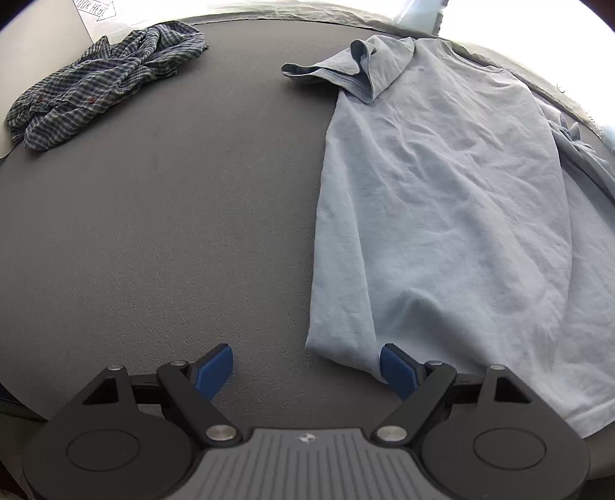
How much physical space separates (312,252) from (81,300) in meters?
0.19

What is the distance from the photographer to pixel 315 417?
0.506ft

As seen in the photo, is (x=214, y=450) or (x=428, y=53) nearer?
(x=214, y=450)

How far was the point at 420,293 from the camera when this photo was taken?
0.17 meters

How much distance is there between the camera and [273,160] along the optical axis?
9.78 inches

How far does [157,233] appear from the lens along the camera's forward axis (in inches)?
8.27

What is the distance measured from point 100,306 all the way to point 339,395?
18.8cm

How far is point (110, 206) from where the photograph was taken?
0.22 metres

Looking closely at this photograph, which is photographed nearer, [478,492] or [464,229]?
[478,492]

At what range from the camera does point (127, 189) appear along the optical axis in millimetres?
232

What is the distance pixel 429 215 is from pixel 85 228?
306 mm

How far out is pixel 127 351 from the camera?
165 mm

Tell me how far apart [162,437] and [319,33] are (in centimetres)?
57.8

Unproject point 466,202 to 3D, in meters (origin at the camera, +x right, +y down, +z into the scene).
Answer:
(0.136, -0.044, 0.221)

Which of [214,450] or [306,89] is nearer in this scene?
[214,450]

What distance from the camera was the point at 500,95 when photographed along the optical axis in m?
0.36

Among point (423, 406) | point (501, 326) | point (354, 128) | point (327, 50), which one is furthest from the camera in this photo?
point (327, 50)

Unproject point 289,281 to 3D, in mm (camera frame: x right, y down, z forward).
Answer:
(-12, 21, 195)

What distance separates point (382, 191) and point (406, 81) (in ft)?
0.76

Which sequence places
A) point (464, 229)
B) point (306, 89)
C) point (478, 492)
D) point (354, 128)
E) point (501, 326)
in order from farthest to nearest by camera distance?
point (306, 89) > point (354, 128) > point (464, 229) > point (501, 326) > point (478, 492)

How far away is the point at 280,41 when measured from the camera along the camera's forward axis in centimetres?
39.5

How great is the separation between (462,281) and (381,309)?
70 millimetres

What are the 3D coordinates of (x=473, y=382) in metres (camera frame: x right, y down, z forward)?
(0.058, 0.045, 0.082)
